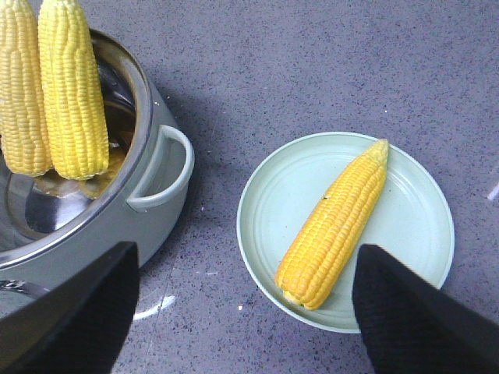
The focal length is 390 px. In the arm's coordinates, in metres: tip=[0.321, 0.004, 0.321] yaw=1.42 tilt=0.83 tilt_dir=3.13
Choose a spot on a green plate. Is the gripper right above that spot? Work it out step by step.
Green plate: at (411, 224)
Going straight down, the gripper lands at: (286, 333)
Error right in the picture ≈ 0.120 m
Error up in the picture ≈ 0.096 m
Picture right, in the arm's axes = (cos(yaw), sin(yaw)) = (cos(1.42), sin(1.42)) = (0.150, 0.989)
Picture up, in the arm's axes = (-sin(yaw), cos(yaw)) = (-0.989, 0.150)
Move = error right * picture right + error up * picture up = 0.120 * (0.150, 0.989) + 0.096 * (-0.989, 0.150) = (-0.077, 0.133) m
Goal = tip + move = (0.321, 0.004) + (-0.077, 0.133) = (0.244, 0.137) m
Distance to move = sqrt((-0.077)^2 + 0.133^2) = 0.154 m
Lined up (within 0.02 m)? 0.154 >= 0.02, so no
